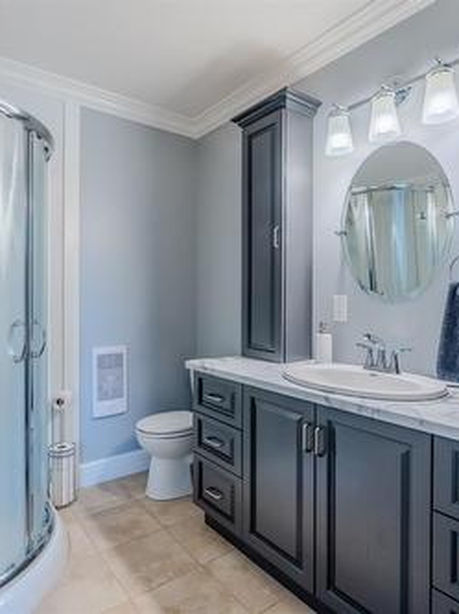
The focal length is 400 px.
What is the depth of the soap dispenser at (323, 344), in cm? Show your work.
Edges: (323, 321), (323, 362)
True size ≈ 21.2 cm
Size in the image = 362 - 321 = 41 px
Depth = focal length × true size / size in the image = 400 × 21.2 / 41 = 206.8 cm
